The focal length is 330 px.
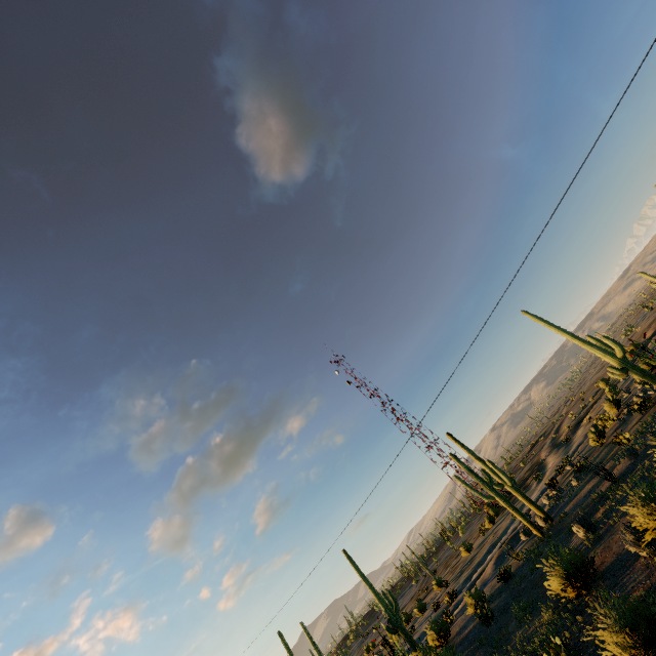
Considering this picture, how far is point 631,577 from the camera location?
1181 cm

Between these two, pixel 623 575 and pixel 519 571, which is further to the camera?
pixel 519 571

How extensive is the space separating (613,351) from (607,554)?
1321 centimetres

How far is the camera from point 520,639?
51.5 feet

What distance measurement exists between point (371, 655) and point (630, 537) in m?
90.5

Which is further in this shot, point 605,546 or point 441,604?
point 441,604

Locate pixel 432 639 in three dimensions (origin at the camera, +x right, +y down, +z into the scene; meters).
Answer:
(7.89, 23.59, 24.88)

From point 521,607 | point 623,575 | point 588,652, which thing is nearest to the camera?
point 588,652

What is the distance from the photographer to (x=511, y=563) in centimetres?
2681

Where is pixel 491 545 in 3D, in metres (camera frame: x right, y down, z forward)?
(22.04, 29.36, 44.22)

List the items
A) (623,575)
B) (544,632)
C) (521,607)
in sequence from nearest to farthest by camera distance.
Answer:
(623,575) < (544,632) < (521,607)

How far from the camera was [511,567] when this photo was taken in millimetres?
25828

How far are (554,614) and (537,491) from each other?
38369 mm

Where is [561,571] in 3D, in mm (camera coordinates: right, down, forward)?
(10486, 10947, 14750)

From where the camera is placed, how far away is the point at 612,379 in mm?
72500

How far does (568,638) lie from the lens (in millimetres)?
12234

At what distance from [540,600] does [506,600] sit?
5.72 m

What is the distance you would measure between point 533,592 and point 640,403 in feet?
62.8

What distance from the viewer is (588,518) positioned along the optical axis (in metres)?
20.1

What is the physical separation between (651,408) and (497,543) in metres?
27.4

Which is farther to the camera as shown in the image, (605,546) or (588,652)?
(605,546)

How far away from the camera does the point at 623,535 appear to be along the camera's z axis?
12.6 meters

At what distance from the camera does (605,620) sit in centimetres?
835
